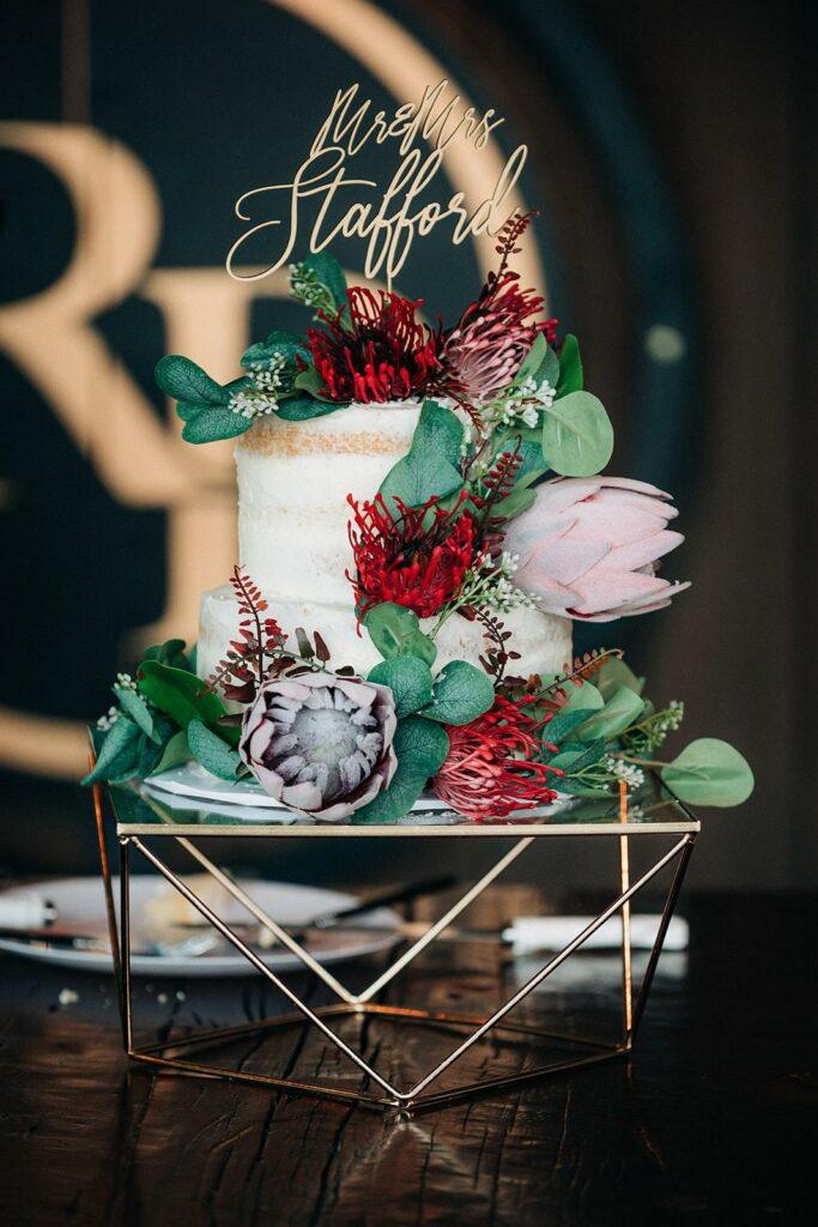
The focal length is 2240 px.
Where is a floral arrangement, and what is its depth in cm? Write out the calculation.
Location: (436, 574)
Edges: (397, 820), (509, 221)
Size in the image = √((509 - 397)² + (820 - 221)²) = 609 px
Real size ≈ 31.2 cm
Depth = focal length × real size / size in the image = 2240 × 31.2 / 609 = 114.8 cm
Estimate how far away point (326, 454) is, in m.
1.182
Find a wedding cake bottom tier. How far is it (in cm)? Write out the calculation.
Location: (358, 647)
Edges: (200, 624), (568, 644)
Size in the image = √((568 - 200)² + (644 - 624)²) = 369 px
Real size ≈ 19.3 cm
Depth = focal length × real size / size in the image = 2240 × 19.3 / 369 = 117.2 cm
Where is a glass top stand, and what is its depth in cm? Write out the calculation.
Location: (418, 822)
Edges: (114, 813), (698, 822)
Size in the image = √((698 - 114)² + (822 - 813)²) = 584 px
Real size ≈ 29.0 cm
Depth = focal length × real size / size in the image = 2240 × 29.0 / 584 = 111.2 cm
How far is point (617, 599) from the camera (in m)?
1.145
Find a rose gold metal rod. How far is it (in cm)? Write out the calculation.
Location: (547, 968)
Edges: (403, 1098), (686, 840)
Size in the image = √((686 - 403)² + (1098 - 840)²) = 383 px
Real size ≈ 19.1 cm
Depth = focal length × real size / size in the image = 2240 × 19.1 / 383 = 111.7 cm
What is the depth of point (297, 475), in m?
1.192
